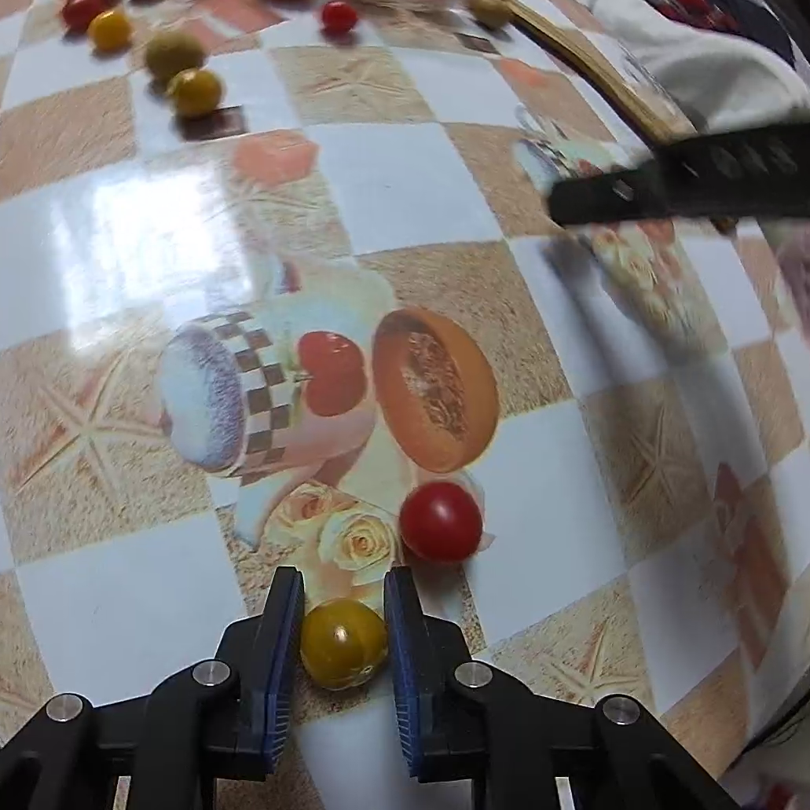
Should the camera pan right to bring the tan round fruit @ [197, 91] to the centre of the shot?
no
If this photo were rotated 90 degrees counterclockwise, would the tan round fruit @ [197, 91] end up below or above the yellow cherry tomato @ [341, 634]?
below
